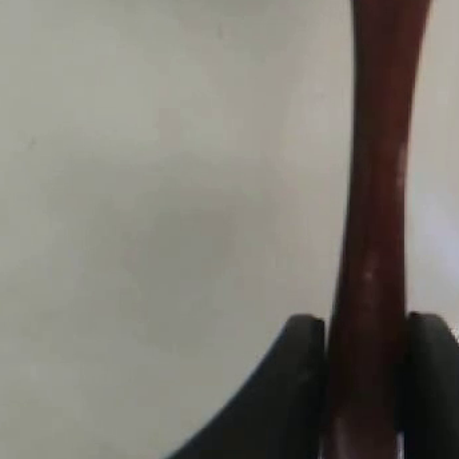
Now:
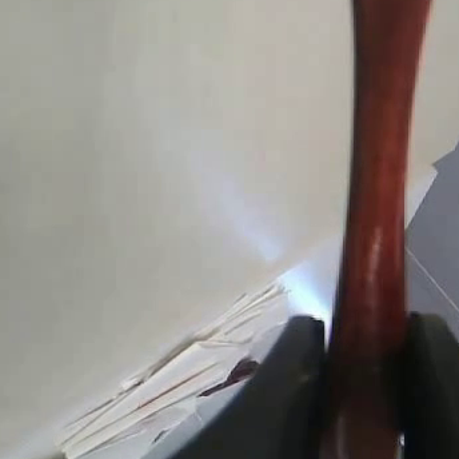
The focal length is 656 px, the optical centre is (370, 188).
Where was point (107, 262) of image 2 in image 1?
[322, 283]
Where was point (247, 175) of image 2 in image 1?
[456, 204]
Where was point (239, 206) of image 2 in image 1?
[448, 236]
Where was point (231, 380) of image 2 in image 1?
hidden
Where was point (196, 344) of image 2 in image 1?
hidden
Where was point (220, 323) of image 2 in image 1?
hidden
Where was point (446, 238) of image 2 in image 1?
out of view
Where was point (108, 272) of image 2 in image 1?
[323, 293]
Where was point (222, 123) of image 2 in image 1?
[430, 150]
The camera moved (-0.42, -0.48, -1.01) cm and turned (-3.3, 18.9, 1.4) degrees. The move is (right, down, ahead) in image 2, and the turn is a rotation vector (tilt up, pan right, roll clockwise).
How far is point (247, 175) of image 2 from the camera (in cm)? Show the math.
In image 1: (456, 204)
Lens distortion: small
With the camera's turn undone = (456, 204) rotated by (3.3, -18.9, -1.4) degrees = (237, 166)
Parallax in x = 237 - 247 = -10 px
Pixels from centre = 237 - 370 = -133 px
Depth = (focal length · move right - pixels from centre · move ahead) / parallax = (656 · (-0.42) - (-133) · (-1.01)) / (-10) = (-275.52 - 134.33) / (-10) = -409.85 / (-10) = 41.0 cm
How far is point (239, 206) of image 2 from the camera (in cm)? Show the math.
In image 1: (448, 236)
Lens distortion: small
With the camera's turn undone = (448, 236) rotated by (3.3, -18.9, -1.4) degrees = (230, 199)
Parallax in x = 230 - 239 = -9 px, too small to triangulate
Depth ≈ 44.4 cm
